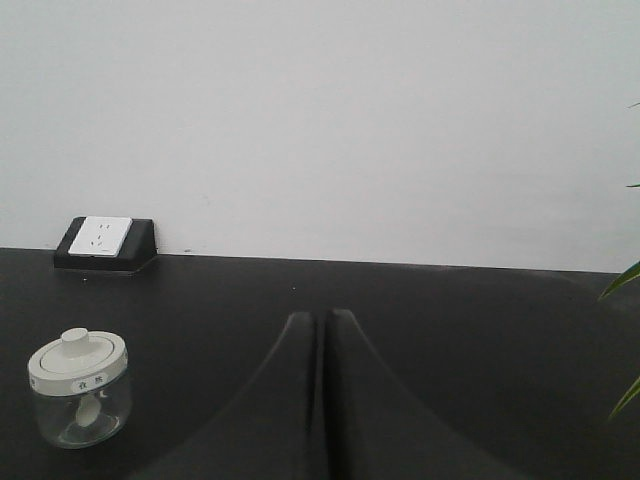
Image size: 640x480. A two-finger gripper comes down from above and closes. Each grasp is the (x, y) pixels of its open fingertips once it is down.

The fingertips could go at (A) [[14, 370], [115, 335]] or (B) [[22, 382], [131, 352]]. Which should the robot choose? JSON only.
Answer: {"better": "B", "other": "slips"}

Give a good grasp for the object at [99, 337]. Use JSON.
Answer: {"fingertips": [[22, 380], [132, 353]]}

